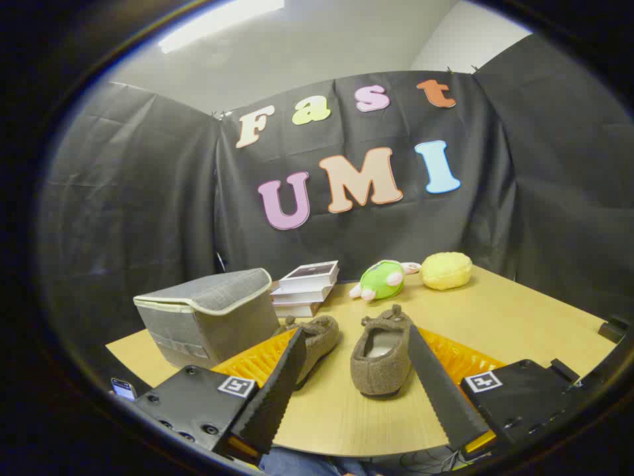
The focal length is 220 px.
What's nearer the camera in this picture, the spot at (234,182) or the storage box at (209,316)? storage box at (209,316)
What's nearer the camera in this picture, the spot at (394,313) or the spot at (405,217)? spot at (394,313)
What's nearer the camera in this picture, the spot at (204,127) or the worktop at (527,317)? worktop at (527,317)
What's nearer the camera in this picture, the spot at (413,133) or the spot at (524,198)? spot at (524,198)
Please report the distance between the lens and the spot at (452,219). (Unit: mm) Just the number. 867
